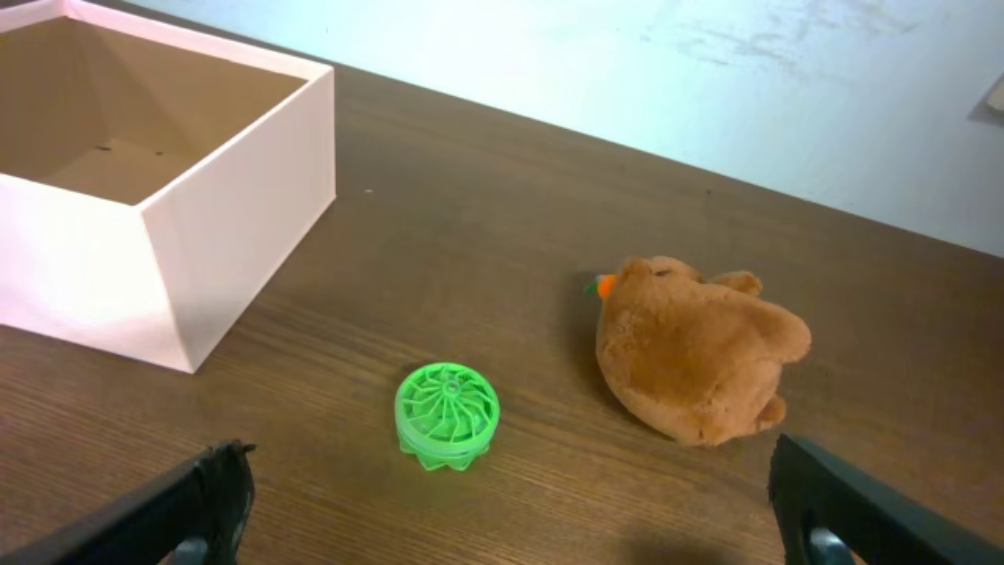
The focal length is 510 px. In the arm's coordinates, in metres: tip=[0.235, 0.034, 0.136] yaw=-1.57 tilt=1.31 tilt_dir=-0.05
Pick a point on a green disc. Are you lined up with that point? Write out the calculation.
Green disc: pixel (447, 415)
Spot straight below the gripper: below the image
Gap right in the image ≈ -0.001 m
Gap up in the image ≈ 0.097 m
Image right, in the arm's axes = (cos(yaw), sin(yaw)) = (cos(-1.57), sin(-1.57)) = (0.001, -1.000)
Image up, in the arm's axes = (-sin(yaw), cos(yaw)) = (1.000, 0.001)
Move = gap right · image right + gap up · image up = -0.001 · (0.001, -1.000) + 0.097 · (1.000, 0.001) = (0.097, 0.001) m
New position = tip + move = (0.235, 0.034) + (0.097, 0.001) = (0.332, 0.035) m
Length of the move = √(0.097² + 0.001²) = 0.097 m
Lined up (within 0.02 m)? 0.097 ≥ 0.02, so no
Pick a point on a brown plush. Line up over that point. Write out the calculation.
Brown plush: pixel (700, 353)
Spot straight below the gripper: below the image
Gap right in the image ≈ 0.116 m
Gap up in the image ≈ 0.119 m
Image right, in the arm's axes = (cos(yaw), sin(yaw)) = (cos(-1.57), sin(-1.57)) = (0.001, -1.000)
Image up, in the arm's axes = (-sin(yaw), cos(yaw)) = (1.000, 0.001)
Move = gap right · image right + gap up · image up = 0.116 · (0.001, -1.000) + 0.119 · (1.000, 0.001) = (0.119, -0.116) m
New position = tip + move = (0.235, 0.034) + (0.119, -0.116) = (0.354, -0.082) m
Length of the move = √(0.119² + (-0.116)²) = 0.166 m
Lined up before moving (within 0.02 m)? 0.166 ≥ 0.02, so no
